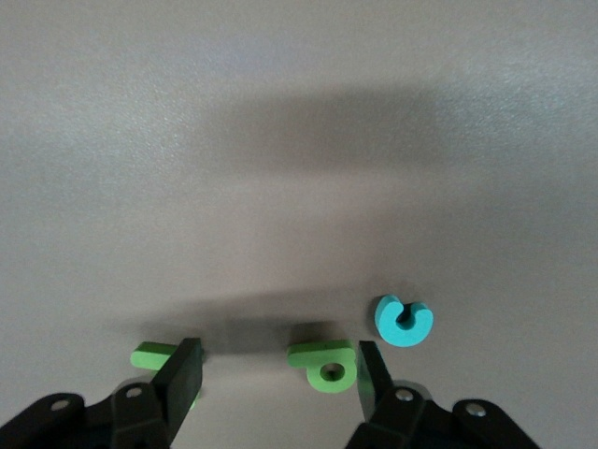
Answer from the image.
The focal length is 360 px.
[request] Find the depth of the green P-shaped letter at [326, 364]. In millimeters, please. Format: JSON
[reply] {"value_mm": 177}
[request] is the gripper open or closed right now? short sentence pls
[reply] The gripper is open.
[request] Which sits further from the lens, the spot at pixel [192, 80] or the spot at pixel [556, 353]? Format: JSON
[reply] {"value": "spot at pixel [556, 353]"}
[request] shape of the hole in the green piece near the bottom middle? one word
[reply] Round
[request] How far would I have to move to get from the green P-shaped letter at [326, 364] to the spot at pixel [220, 352] in a straight line? In millimeters, please. Format: JSON
[reply] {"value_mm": 52}
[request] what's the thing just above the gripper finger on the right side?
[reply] It's a small blue curved piece that looks like a letter C or U.
[request] How far from the camera would you say the spot at pixel [16, 293] is? In millimeters, please. Format: JSON
[reply] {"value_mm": 164}
